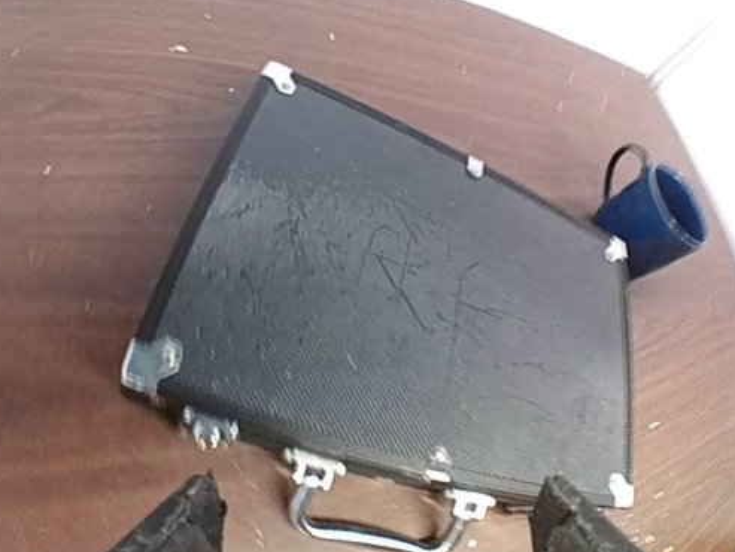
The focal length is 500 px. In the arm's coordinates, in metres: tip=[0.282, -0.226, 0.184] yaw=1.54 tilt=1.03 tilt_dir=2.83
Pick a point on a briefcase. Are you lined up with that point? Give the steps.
Briefcase: pixel (404, 306)
Spot straight below the gripper: (231, 506)
Error right in the picture ≈ 0.066 m
Error up in the picture ≈ 0.102 m
Picture right, in the arm's axes = (cos(yaw), sin(yaw)) = (cos(1.54), sin(1.54)) = (0.031, 1.000)
Picture up, in the arm's axes = (-sin(yaw), cos(yaw)) = (-1.000, 0.031)
Move = error right · picture right + error up · picture up = 0.066 · (0.031, 1.000) + 0.102 · (-1.000, 0.031) = (-0.100, 0.069) m
Goal = tip + move = (0.282, -0.226) + (-0.100, 0.069) = (0.182, -0.157) m
Length of the move = √((-0.100)² + 0.069²) = 0.121 m
Lined up (within 0.02 m)? 0.121 ≥ 0.02, so no
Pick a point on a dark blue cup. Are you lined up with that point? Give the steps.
Dark blue cup: pixel (656, 221)
Spot straight below the gripper: (231, 506)
Error right in the picture ≈ 0.312 m
Error up in the picture ≈ 0.221 m
Picture right, in the arm's axes = (cos(yaw), sin(yaw)) = (cos(1.54), sin(1.54)) = (0.031, 1.000)
Picture up, in the arm's axes = (-sin(yaw), cos(yaw)) = (-1.000, 0.031)
Move = error right · picture right + error up · picture up = 0.312 · (0.031, 1.000) + 0.221 · (-1.000, 0.031) = (-0.211, 0.319) m
Goal = tip + move = (0.282, -0.226) + (-0.211, 0.319) = (0.071, 0.093) m
Length of the move = √((-0.211)² + 0.319²) = 0.382 m
Lined up (within 0.02 m)? 0.382 ≥ 0.02, so no
